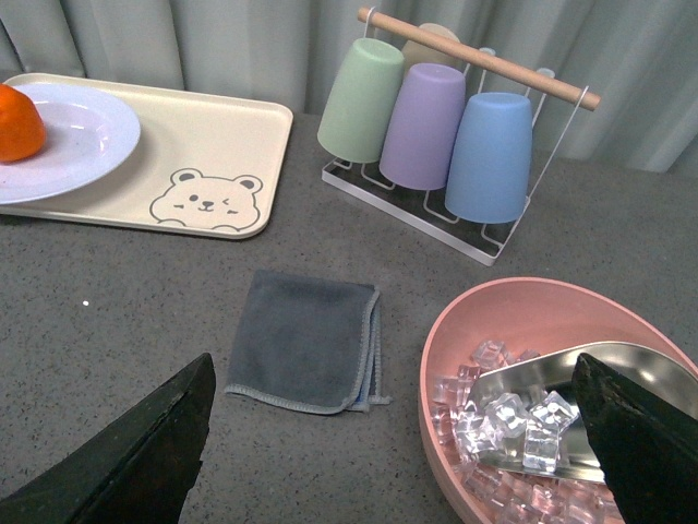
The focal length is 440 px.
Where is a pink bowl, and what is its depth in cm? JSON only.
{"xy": [543, 316], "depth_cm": 34.4}
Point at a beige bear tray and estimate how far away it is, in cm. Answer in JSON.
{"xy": [202, 169], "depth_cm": 51.8}
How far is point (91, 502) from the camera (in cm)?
6.0
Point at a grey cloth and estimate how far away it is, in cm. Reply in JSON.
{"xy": [307, 346], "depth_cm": 36.8}
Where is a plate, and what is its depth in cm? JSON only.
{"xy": [93, 128], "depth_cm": 53.4}
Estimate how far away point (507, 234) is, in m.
0.50
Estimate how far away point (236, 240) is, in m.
0.45
